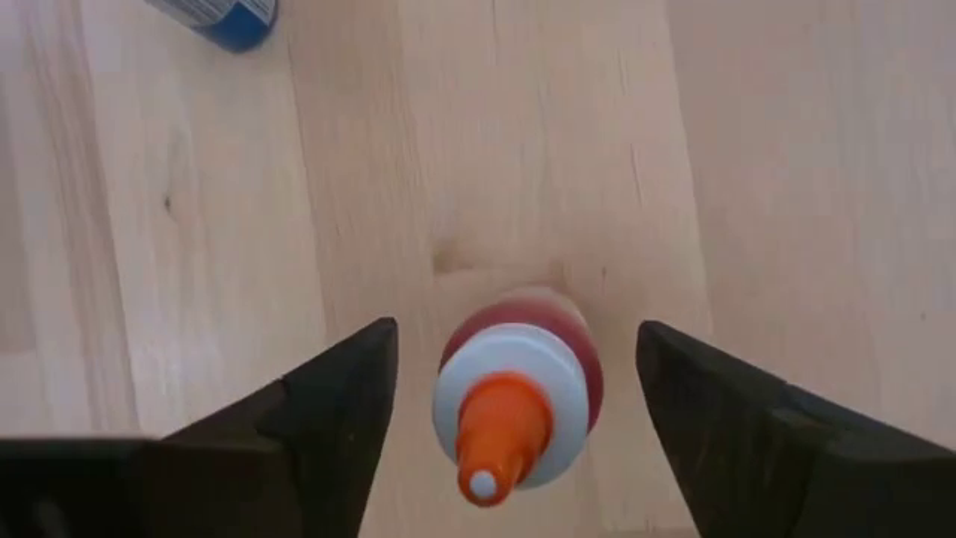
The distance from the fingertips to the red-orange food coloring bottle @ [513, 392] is 1.3 inches.
